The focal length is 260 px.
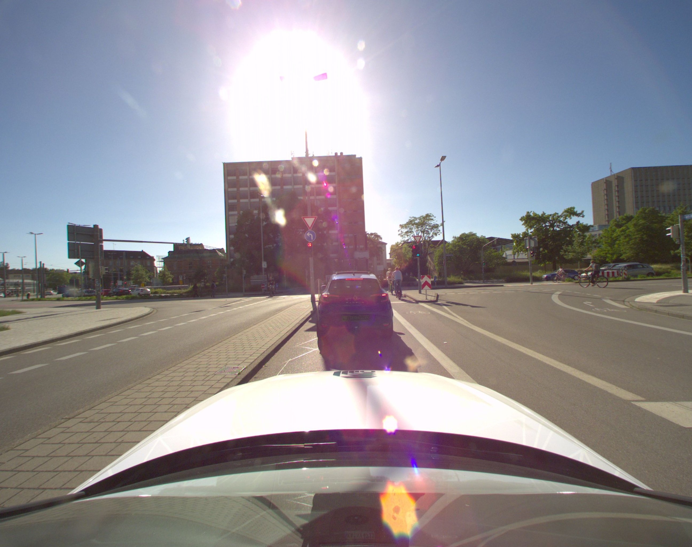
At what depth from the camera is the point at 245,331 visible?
21.8ft

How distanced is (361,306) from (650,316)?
9.35 m

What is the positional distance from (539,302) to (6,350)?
17.9 metres

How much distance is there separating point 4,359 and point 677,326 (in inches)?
638

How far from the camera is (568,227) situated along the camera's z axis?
147ft

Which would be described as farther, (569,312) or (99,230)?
(99,230)

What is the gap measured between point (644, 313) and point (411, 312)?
24.5 feet

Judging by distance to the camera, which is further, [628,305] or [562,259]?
[562,259]

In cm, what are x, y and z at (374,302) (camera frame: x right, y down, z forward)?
(52, 68, 580)

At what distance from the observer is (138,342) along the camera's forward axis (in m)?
6.72

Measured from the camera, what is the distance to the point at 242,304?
15.6m

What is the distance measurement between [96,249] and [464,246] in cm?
4352

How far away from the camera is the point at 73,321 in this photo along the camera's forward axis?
39.7ft

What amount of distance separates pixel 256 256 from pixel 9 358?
46.3 meters

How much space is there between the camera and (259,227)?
5150 centimetres

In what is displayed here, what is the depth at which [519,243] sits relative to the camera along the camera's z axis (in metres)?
47.6

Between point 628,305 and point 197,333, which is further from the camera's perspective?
point 628,305

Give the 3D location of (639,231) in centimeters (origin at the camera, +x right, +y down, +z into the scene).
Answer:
(5178, -713, 4644)

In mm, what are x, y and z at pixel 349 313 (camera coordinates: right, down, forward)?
(-26, 889, 5678)

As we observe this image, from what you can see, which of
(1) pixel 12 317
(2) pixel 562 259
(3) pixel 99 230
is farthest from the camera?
(2) pixel 562 259

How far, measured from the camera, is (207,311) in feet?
43.0

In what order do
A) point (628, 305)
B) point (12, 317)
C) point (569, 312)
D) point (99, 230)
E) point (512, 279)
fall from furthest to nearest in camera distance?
1. point (512, 279)
2. point (99, 230)
3. point (12, 317)
4. point (628, 305)
5. point (569, 312)

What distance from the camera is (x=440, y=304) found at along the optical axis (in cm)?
1215
